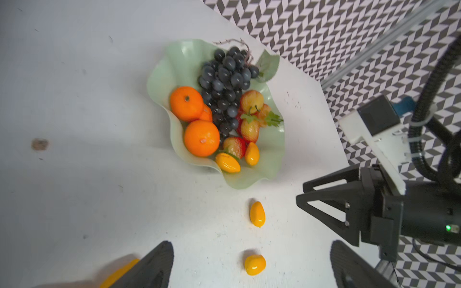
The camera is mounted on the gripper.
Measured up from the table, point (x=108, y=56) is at 0.0 cm.
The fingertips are 13.9 cm off the table.
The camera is 22.5 cm above the table.
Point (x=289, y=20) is 8.2 cm above the table.
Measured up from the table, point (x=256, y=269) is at 1.6 cm.
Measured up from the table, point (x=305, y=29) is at 9.5 cm.
